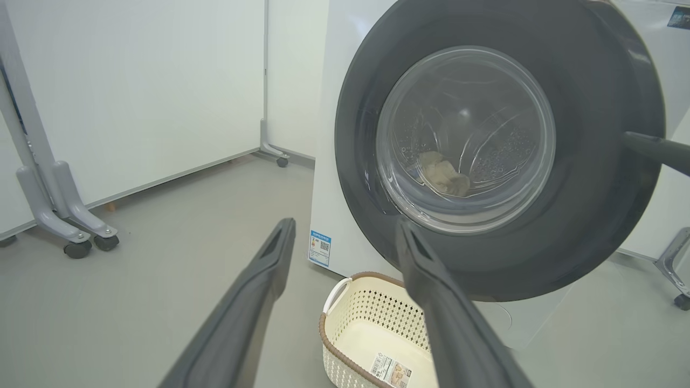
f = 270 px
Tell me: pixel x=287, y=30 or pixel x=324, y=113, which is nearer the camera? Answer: Pixel x=324, y=113.
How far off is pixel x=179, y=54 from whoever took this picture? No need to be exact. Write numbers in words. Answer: Nine hundred ninety-seven millimetres.
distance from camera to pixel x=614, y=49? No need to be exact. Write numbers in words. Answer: Three hundred twenty-one millimetres.
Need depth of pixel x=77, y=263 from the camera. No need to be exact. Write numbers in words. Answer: Seven hundred twenty-six millimetres.
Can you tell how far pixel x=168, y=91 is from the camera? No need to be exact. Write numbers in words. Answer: One thousand two millimetres.
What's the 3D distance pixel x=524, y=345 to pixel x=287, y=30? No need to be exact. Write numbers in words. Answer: One thousand five hundred forty-one millimetres.
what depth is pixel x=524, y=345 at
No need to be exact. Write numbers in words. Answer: Five hundred ninety-one millimetres.
